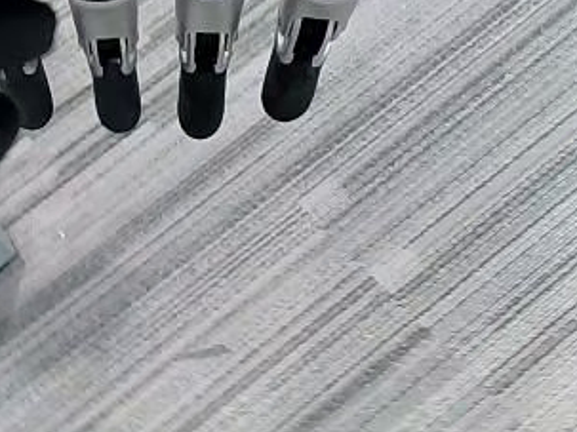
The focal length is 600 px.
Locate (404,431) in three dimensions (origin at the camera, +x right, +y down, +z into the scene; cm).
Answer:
(10.8, 20.5, 59.6)

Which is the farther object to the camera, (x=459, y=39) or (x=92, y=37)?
(x=459, y=39)

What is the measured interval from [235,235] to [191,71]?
19.26 inches

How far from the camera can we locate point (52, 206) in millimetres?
668

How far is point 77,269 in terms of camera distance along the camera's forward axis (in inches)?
25.02

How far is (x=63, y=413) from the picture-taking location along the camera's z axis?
57.3cm

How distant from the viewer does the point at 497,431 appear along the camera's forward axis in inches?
23.81

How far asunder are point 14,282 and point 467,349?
0.478m

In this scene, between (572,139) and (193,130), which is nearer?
(193,130)

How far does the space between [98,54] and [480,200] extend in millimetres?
580

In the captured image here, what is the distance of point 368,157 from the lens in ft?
2.287

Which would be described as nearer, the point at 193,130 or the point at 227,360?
the point at 193,130

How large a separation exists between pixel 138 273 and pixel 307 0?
0.532 meters

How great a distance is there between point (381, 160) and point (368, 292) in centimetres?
14.7

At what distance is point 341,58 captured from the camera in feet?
2.443

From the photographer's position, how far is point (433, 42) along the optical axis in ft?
2.474

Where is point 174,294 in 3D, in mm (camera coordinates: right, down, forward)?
(-120, 82, 627)

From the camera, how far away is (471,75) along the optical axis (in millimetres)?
739

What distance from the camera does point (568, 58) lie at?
29.53 inches

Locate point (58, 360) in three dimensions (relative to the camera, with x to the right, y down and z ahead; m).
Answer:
(-0.241, 0.153, 0.594)

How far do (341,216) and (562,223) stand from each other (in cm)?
21.1

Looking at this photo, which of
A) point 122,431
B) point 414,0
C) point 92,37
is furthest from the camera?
point 414,0

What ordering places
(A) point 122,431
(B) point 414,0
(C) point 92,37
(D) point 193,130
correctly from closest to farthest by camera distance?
(C) point 92,37 < (D) point 193,130 < (A) point 122,431 < (B) point 414,0
